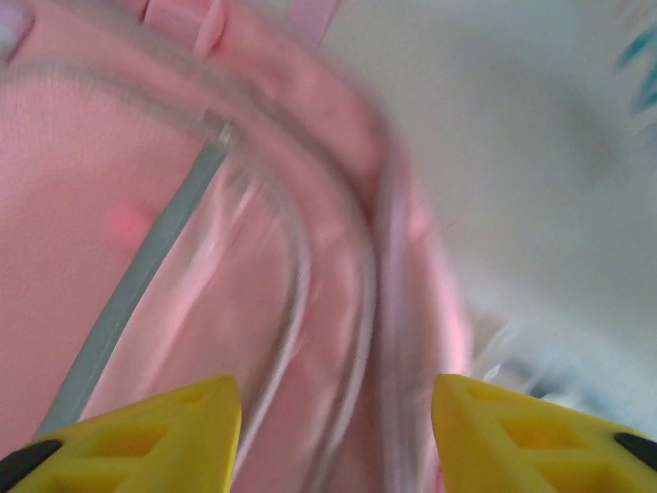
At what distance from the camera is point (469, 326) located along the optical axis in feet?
0.684

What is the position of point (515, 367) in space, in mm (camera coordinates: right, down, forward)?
(95, 63, 205)

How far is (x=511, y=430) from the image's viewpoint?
0.071 m

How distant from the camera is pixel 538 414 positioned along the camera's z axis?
0.071 metres

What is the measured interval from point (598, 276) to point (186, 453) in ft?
0.733

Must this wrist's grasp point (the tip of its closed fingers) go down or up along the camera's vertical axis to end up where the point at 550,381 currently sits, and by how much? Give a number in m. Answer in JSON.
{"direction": "down", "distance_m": 0.035}

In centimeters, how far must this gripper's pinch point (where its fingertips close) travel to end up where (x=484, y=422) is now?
3.5

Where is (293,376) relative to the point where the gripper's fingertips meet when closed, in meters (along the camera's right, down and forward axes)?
(-0.015, 0.014, 0.054)

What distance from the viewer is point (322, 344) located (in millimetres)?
148

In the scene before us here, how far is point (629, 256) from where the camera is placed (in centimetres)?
21.4

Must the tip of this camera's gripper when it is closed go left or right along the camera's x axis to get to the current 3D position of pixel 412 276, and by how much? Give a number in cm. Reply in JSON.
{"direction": "right", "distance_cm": 3.0}

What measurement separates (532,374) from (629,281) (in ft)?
0.239

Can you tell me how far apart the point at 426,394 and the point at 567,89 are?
19.6cm

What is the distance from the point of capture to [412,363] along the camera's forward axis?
0.146 m

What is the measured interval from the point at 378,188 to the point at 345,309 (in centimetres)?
5.2

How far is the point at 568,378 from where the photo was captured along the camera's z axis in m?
0.204

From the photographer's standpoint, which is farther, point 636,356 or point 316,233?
point 636,356

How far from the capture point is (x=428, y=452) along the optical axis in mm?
138

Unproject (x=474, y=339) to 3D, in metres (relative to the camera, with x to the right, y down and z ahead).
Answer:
(0.075, 0.049, 0.207)

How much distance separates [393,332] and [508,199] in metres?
0.116

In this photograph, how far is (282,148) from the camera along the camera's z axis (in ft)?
0.544

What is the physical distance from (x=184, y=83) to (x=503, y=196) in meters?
0.170

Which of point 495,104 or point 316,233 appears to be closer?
point 316,233

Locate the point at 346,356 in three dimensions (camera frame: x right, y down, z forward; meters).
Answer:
(0.006, 0.041, 0.145)

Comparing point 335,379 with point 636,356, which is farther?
point 636,356
